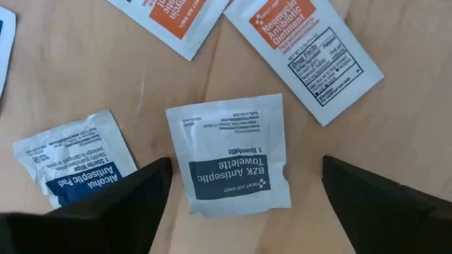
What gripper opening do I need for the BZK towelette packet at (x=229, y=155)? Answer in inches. 1.9
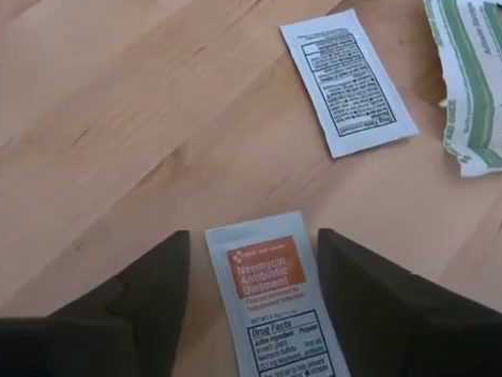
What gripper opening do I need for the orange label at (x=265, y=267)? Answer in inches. 0.6
